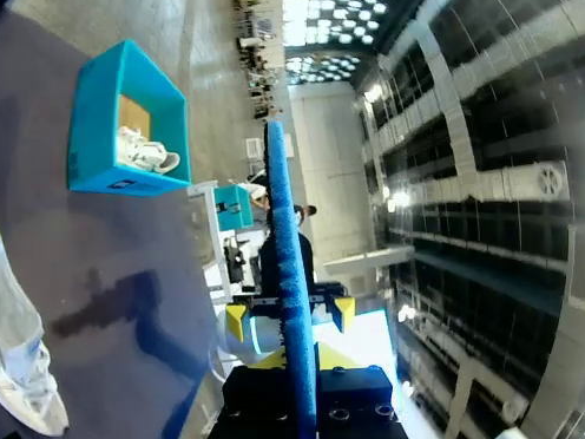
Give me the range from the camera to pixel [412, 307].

278.9 in or so.

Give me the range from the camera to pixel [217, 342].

37.9 in or so.

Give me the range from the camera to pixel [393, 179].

308.2 in or so.

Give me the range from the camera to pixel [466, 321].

189.1 in or so.

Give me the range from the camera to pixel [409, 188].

277.5 in or so.

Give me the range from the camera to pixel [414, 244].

281.8 in or so.

